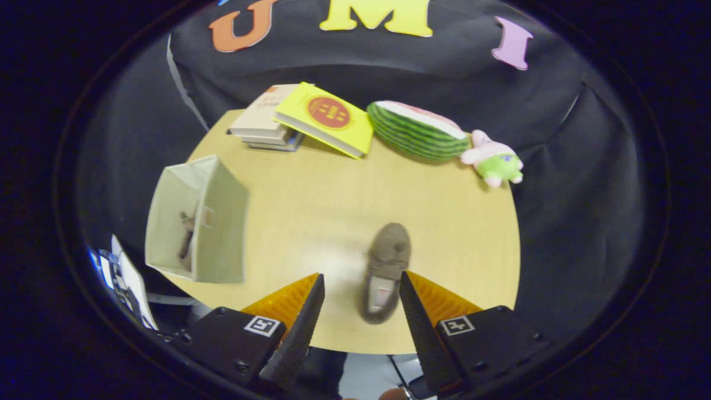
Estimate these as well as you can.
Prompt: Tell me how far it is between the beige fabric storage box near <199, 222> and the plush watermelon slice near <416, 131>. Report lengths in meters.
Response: 0.506

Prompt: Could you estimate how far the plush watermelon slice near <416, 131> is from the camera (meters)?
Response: 0.424

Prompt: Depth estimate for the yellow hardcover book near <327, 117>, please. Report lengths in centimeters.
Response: 46.3

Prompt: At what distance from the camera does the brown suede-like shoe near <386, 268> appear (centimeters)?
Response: 30.6

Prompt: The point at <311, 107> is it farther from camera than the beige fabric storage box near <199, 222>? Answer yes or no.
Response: yes

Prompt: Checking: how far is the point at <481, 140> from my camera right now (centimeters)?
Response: 51.9

